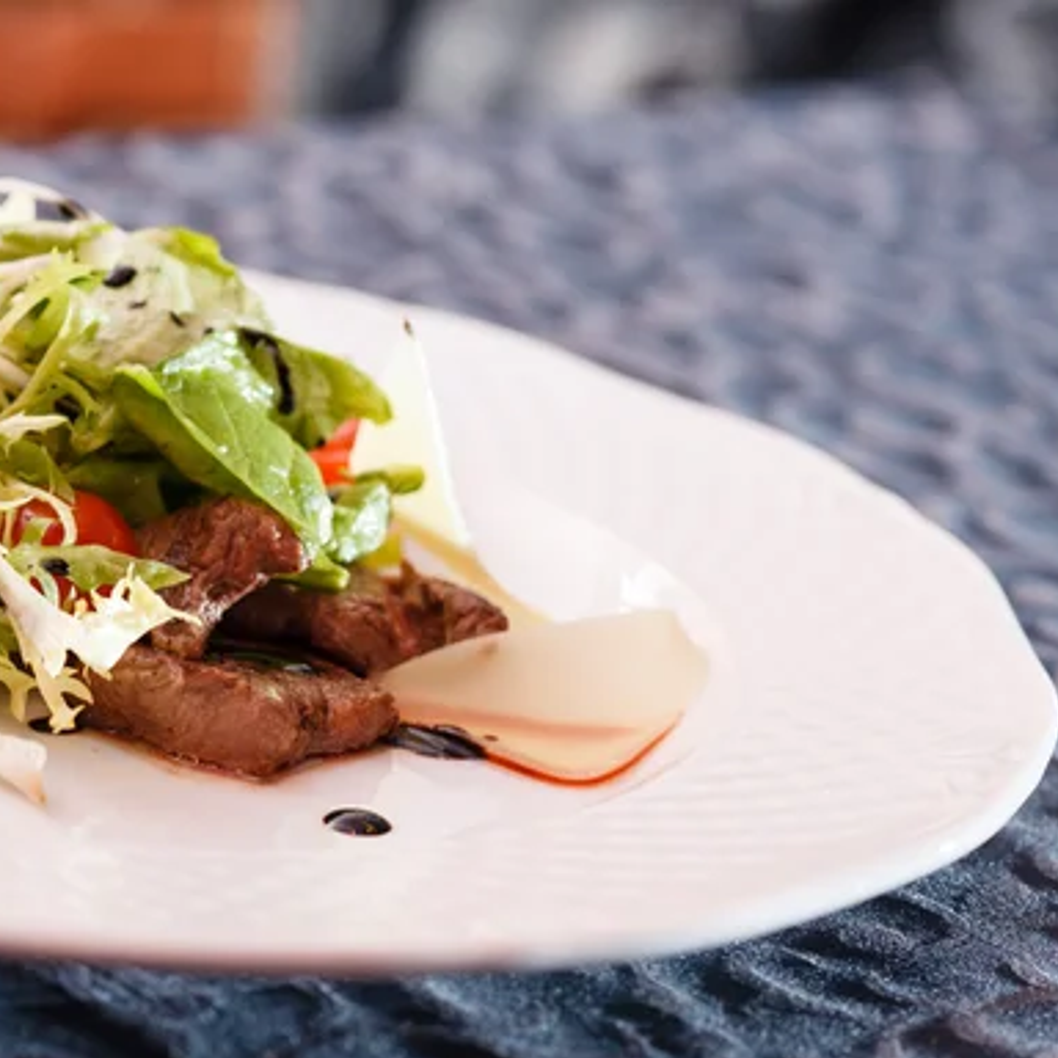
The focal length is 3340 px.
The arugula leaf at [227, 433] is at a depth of 22.2 in.
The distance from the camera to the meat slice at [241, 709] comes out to 21.1 in.
